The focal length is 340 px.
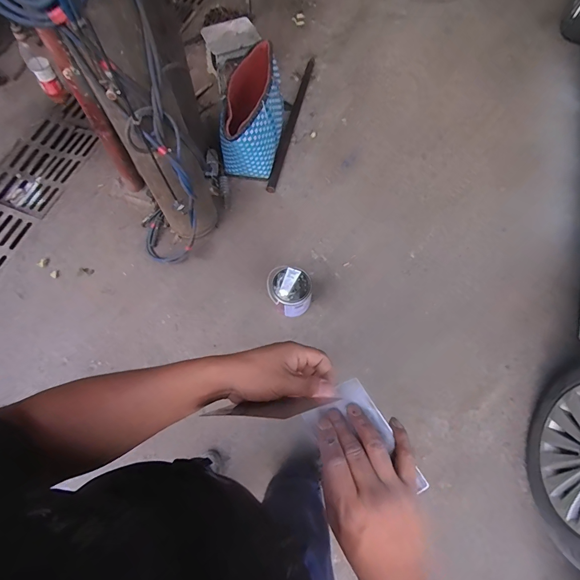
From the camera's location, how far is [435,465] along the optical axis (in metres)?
1.25

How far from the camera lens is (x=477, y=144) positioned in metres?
1.91

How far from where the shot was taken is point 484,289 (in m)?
1.45

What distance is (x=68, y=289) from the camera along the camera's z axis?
1497mm

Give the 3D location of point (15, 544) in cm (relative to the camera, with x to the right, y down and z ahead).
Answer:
(-29.0, 26.8, 35.8)

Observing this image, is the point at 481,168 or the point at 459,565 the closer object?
the point at 459,565

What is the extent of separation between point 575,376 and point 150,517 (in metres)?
1.36

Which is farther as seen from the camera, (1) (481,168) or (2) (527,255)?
(1) (481,168)

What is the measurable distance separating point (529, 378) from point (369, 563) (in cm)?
136.9

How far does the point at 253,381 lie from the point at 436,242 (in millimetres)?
1455

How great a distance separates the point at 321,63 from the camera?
2139 millimetres

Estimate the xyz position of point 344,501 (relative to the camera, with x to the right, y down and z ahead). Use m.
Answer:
(0.047, 0.185, 0.296)

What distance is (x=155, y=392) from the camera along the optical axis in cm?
35.0

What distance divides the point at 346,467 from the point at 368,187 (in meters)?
1.57

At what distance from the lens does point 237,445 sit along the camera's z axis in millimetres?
1256

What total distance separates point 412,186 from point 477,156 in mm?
479

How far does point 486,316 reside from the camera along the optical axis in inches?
55.06

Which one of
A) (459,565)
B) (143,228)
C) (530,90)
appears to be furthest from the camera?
(530,90)

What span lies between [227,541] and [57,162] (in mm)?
2095

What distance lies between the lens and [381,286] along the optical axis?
150.0 cm

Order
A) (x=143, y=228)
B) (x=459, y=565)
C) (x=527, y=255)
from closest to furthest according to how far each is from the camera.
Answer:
(x=459, y=565), (x=527, y=255), (x=143, y=228)

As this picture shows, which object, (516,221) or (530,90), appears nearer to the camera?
(516,221)

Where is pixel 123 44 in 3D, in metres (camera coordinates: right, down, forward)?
(-0.433, -0.639, 0.882)
